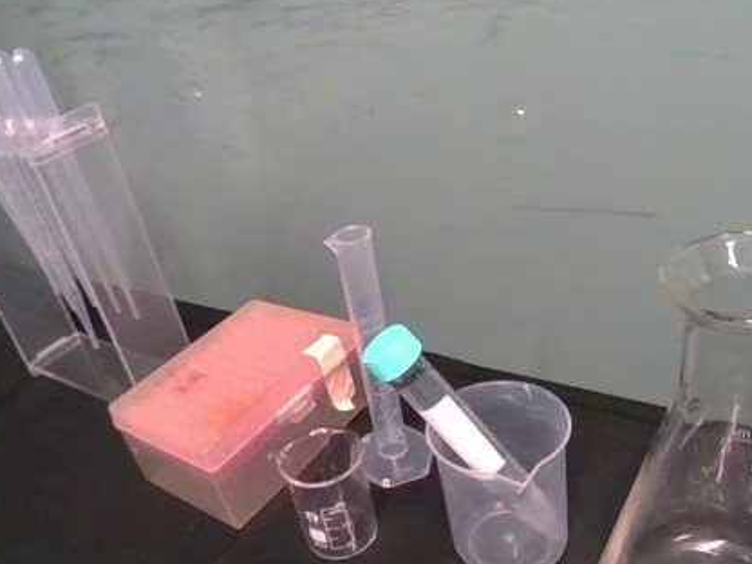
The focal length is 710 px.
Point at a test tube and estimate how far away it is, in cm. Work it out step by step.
Location: (393, 355)
Edges: (378, 337), (492, 474)
Size in the image = √((492 − 378)² + (474 − 337)²) = 178 px
Physical size ≈ 7.1 cm
Distance = focal length × physical size / size in the image = 710 × 7.1 / 178 = 28.3 cm
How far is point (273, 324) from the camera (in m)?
0.41
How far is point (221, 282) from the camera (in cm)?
101.2
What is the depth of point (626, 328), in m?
0.65
